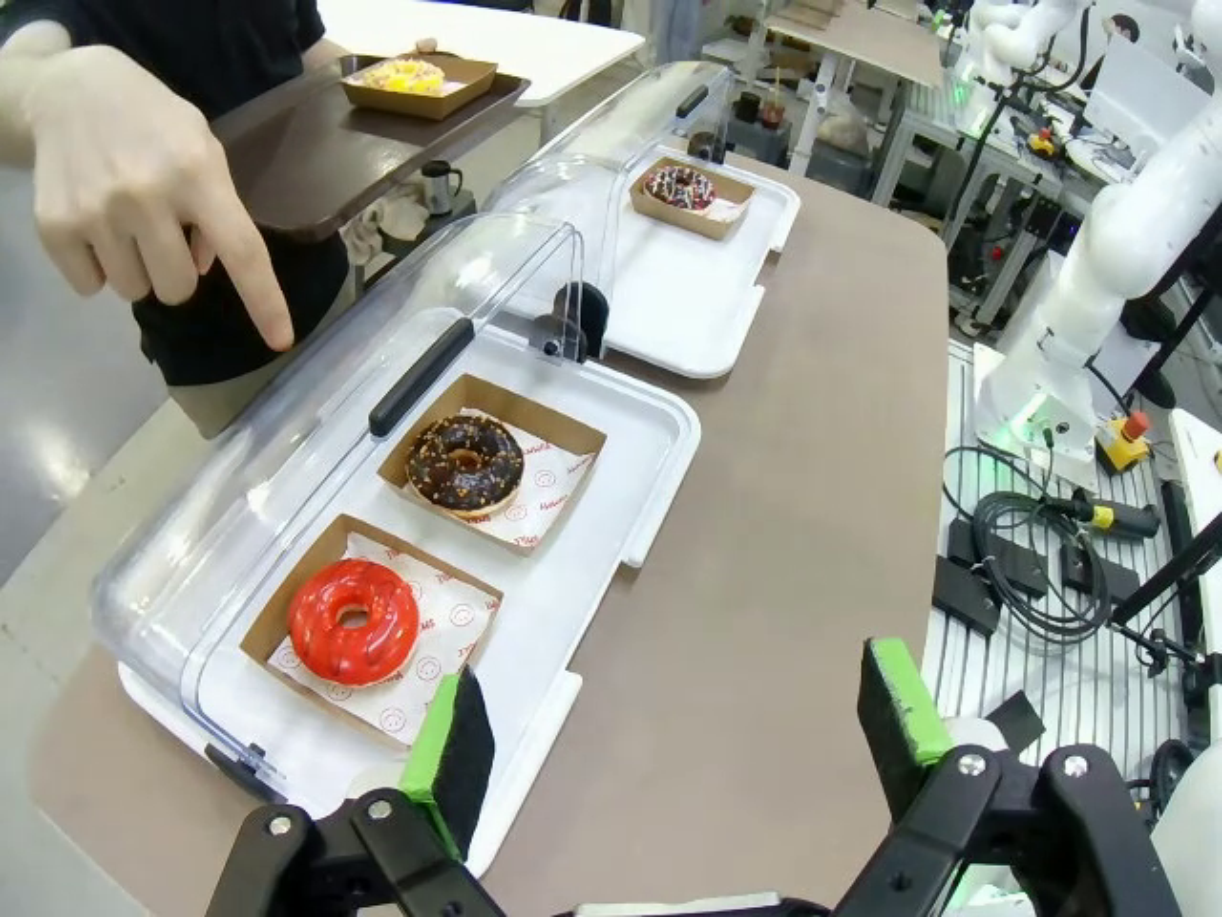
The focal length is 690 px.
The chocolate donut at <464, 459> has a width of 0.090 m.
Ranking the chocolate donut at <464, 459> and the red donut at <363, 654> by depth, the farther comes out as the chocolate donut.
